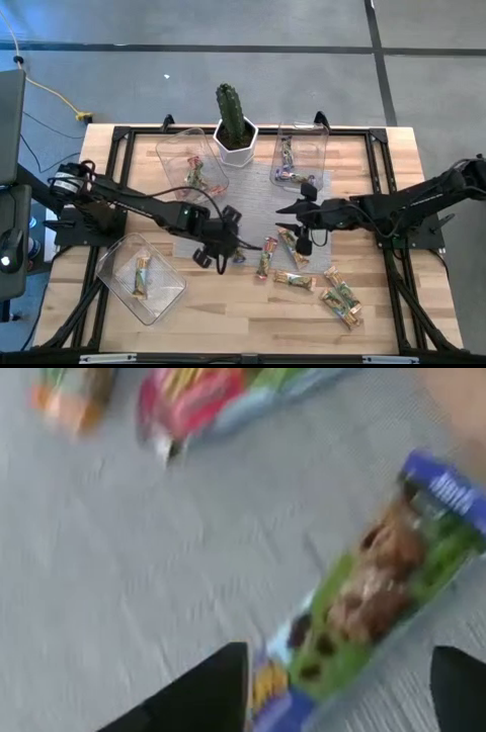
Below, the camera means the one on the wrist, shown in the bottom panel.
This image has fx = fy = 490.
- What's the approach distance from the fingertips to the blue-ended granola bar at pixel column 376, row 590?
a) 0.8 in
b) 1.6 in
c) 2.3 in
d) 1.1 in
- c
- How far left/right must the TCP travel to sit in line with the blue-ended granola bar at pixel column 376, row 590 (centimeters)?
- Right: 1.4 cm.
